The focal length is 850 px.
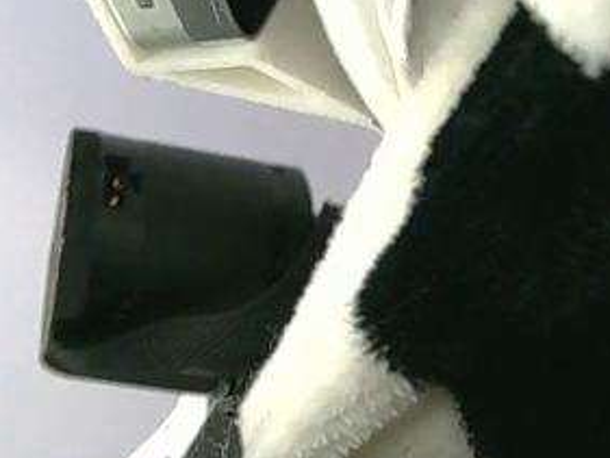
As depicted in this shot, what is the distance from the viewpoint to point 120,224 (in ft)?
0.646

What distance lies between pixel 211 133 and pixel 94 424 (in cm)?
32.8

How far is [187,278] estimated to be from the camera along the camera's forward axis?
20.3 centimetres

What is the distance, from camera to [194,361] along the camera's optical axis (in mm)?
213

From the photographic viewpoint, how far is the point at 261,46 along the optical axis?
0.494 feet

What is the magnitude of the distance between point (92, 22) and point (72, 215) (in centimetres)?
59.2

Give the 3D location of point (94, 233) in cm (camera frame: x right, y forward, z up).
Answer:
(-4.8, 19.5, -0.1)

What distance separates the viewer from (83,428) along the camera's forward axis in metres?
0.864

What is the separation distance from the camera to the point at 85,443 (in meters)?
0.868

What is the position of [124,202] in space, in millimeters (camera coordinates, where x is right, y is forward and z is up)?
(-42, 198, 6)

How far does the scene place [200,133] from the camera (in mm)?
776

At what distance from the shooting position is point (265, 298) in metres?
0.206

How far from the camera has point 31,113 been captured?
76.0 cm

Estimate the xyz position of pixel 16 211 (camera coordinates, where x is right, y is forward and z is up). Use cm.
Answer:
(-26.6, 78.7, 1.5)
